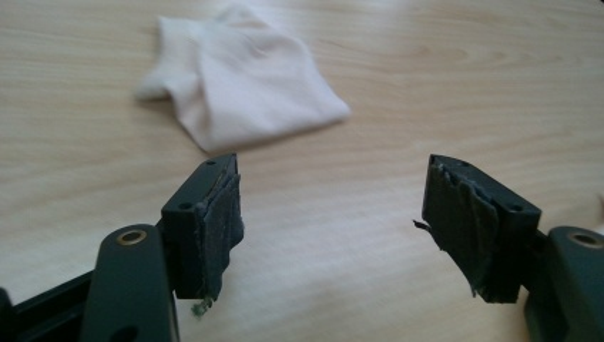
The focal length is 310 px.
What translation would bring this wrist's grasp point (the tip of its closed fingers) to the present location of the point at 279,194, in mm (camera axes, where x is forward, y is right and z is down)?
(33, -20, 5)

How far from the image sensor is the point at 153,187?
0.131m

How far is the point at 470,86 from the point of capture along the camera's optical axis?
0.812 ft

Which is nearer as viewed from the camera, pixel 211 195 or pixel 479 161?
pixel 211 195

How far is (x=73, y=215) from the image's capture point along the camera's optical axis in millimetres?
116

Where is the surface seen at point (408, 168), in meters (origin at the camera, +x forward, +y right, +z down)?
(0.177, 0.062, -0.001)

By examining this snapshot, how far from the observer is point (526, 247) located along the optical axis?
0.069 meters

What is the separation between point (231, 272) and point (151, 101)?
96mm

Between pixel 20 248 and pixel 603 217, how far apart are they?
0.311 m

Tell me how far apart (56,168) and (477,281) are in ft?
0.504

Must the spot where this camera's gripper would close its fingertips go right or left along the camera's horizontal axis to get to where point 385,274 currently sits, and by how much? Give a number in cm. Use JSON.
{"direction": "right", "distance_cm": 2.7}

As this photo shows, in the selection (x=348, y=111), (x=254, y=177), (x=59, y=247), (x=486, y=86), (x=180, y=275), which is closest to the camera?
(x=180, y=275)

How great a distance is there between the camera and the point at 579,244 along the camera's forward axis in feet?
0.207

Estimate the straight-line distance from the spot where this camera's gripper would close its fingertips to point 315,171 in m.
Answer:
0.046

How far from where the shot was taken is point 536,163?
21.4cm

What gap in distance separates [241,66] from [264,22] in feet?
0.152

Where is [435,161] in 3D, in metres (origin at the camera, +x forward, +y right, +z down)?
(0.098, 0.043, -0.003)

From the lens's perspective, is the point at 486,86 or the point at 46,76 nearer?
the point at 46,76

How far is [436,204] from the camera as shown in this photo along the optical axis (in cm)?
9.6

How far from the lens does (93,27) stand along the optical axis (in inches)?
6.79

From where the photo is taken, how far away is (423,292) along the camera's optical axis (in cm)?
13.8

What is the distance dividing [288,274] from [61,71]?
0.482 ft

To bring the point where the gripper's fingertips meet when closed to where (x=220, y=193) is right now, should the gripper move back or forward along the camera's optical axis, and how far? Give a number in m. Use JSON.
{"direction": "back", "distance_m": 0.032}

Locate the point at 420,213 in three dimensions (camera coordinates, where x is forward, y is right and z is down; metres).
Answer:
(0.162, 0.063, 0.022)

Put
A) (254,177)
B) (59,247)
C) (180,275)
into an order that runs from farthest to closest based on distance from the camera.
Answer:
(254,177) → (59,247) → (180,275)

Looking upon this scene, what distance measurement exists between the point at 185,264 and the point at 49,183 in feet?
0.293

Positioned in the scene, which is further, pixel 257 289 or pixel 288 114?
pixel 288 114
